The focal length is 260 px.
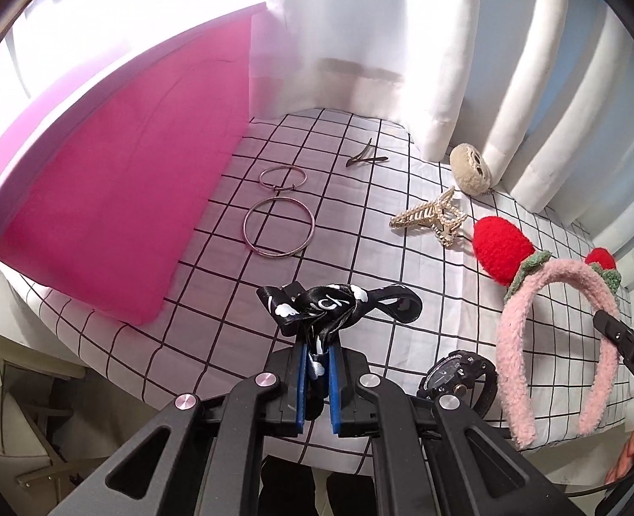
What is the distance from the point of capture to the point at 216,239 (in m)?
0.242

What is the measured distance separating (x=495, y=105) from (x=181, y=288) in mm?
421

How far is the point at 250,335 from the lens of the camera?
201 millimetres

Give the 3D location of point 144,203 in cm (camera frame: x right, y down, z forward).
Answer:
(-11.7, -3.8, 14.4)

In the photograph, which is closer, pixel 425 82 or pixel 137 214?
pixel 137 214

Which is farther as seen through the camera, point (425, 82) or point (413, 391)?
point (425, 82)

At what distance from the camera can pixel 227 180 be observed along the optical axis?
27.9 cm

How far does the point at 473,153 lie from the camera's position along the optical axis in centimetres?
27.6

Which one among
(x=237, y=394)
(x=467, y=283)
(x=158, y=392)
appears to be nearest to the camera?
(x=237, y=394)

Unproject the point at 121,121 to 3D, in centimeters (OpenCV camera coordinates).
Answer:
(-10.2, -7.2, 9.2)

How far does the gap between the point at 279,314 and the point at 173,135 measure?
15.0 cm

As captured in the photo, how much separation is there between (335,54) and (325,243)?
0.948 ft

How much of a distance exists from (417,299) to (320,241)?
0.139 m

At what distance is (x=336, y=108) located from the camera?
37.0 centimetres

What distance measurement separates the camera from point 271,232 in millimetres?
250

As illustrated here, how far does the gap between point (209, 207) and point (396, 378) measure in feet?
0.818

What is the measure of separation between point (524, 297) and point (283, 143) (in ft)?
1.043

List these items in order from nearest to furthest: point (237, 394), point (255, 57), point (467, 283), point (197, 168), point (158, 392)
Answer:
point (237, 394) → point (158, 392) → point (197, 168) → point (467, 283) → point (255, 57)

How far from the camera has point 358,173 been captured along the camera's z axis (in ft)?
0.976

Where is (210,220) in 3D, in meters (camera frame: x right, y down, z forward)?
(-0.110, -0.039, 0.252)

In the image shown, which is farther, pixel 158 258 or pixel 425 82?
pixel 425 82

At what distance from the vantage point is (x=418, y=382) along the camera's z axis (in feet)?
0.621

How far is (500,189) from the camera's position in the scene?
0.319 meters
